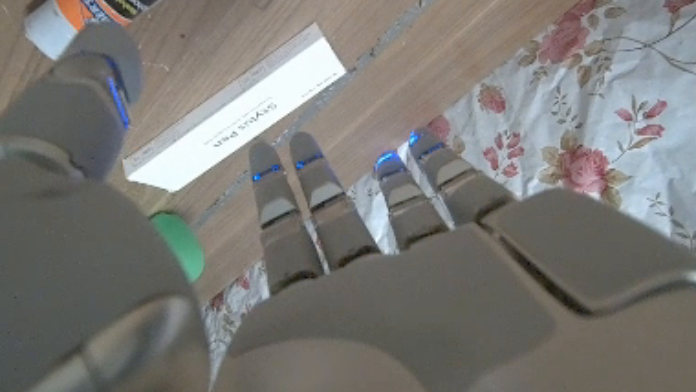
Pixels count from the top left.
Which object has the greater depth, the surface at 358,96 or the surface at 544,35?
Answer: The surface at 544,35.
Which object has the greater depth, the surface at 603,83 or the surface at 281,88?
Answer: The surface at 603,83.
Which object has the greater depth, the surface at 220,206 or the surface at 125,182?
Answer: The surface at 220,206.
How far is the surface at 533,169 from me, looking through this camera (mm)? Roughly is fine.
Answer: 521 millimetres.
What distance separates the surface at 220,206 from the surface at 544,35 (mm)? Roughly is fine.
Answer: 458 millimetres.
